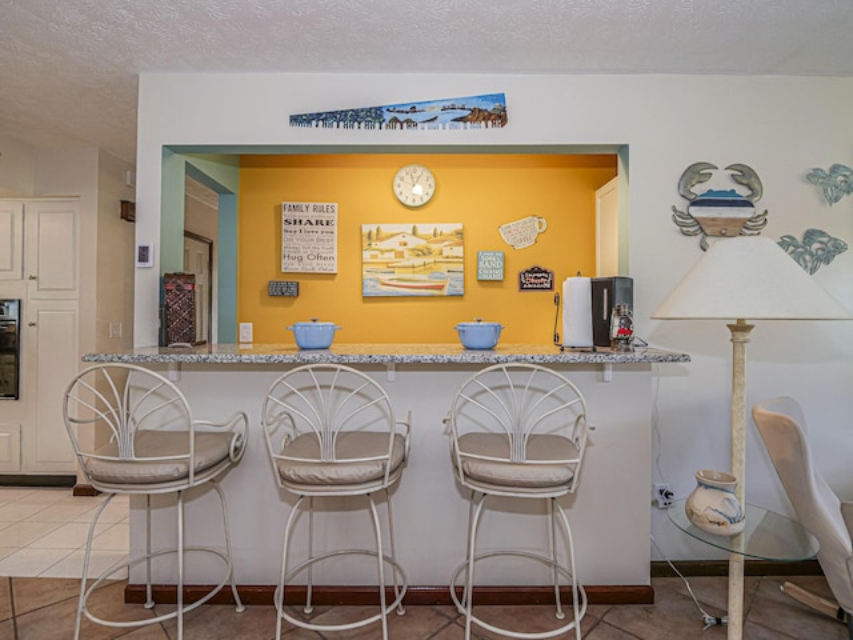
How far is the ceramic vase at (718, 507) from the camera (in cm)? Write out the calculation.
Edges: (715, 470), (715, 534)
Physical size ≈ 19.8 cm
Size in pixels = 534 - 470 = 64 px
Focal length ≈ 490 px
Depth = focal length × physical size / size in pixels = 490 × 19.8 / 64 = 151.6 cm
